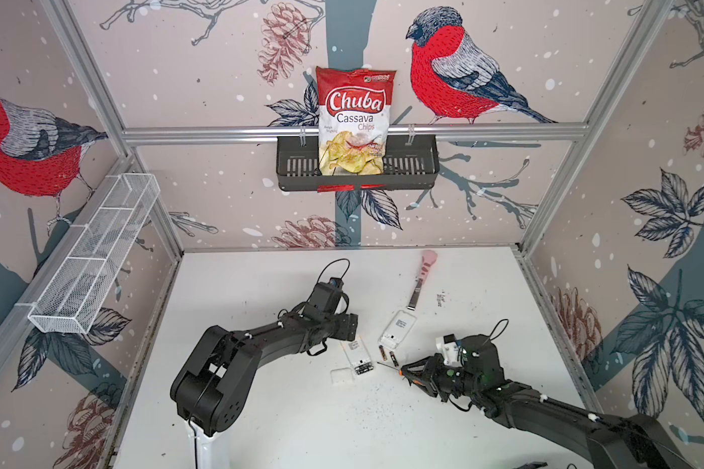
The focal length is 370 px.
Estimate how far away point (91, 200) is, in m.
0.850
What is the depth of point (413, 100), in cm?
91.7
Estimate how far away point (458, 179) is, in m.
1.096
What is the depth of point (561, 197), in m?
1.087
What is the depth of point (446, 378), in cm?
77.1
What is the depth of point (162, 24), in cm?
78.7
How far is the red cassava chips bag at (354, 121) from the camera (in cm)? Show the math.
Opposite edges: (318, 121), (389, 121)
True size ≈ 17.1 cm
Apparent size = 389 − 318 = 71 px
Distance = focal length × true size ÷ apparent size = 370 × 17.1 ÷ 71 = 89.1 cm
